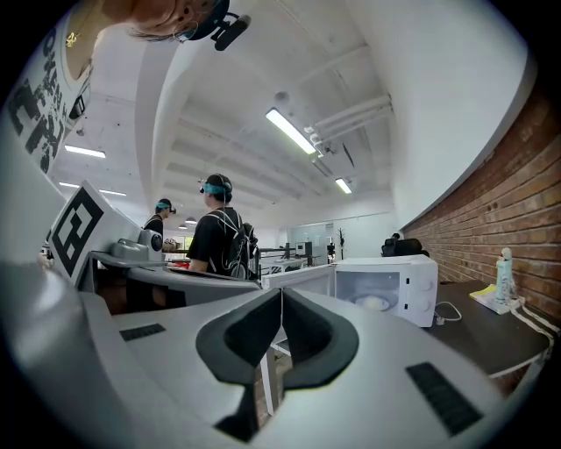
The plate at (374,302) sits 47 centimeters from the camera.
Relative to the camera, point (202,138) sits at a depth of 247 centimeters.
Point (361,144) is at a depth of 242 centimeters.
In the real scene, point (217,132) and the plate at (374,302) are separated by 340 centimeters, point to point.
